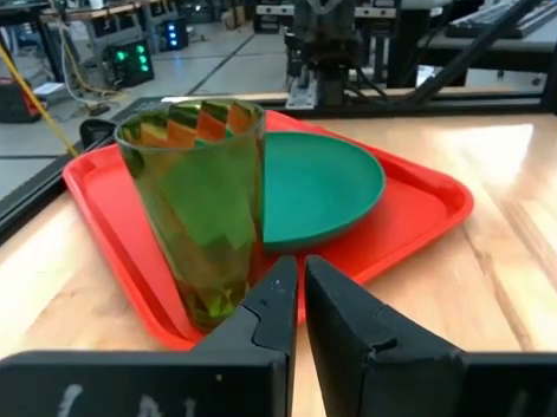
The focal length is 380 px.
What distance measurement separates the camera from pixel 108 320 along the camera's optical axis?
0.308 metres

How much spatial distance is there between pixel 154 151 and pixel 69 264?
9.78 inches

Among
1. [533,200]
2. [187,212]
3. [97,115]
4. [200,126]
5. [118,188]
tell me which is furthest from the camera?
[97,115]

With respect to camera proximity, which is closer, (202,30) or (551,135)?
(551,135)

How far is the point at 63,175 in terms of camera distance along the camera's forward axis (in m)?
0.500

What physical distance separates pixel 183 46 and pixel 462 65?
19.413 ft

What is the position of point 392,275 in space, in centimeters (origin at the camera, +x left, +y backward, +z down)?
(-9.9, -33.6, 5.9)

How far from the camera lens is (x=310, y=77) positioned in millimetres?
799

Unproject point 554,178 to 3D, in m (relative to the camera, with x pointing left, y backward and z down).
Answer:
(-0.326, -0.460, -0.035)

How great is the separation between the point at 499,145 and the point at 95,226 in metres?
0.538

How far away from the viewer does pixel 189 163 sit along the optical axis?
0.196 metres

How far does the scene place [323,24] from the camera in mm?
442

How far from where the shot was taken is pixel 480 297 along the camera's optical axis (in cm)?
30.8

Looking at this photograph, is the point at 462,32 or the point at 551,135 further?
the point at 462,32

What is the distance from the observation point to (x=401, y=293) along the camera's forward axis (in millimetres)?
317

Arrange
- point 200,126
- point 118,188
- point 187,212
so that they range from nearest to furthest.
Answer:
point 187,212, point 200,126, point 118,188

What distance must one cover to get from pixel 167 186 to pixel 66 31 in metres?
4.925

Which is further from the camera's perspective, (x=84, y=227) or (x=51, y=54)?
(x=51, y=54)

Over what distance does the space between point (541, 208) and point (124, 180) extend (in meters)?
0.505

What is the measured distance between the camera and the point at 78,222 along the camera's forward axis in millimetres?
439

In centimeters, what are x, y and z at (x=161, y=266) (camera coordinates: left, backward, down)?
(11.3, -36.3, 5.6)

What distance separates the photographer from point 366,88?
703mm

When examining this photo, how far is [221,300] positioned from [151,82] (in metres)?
4.679
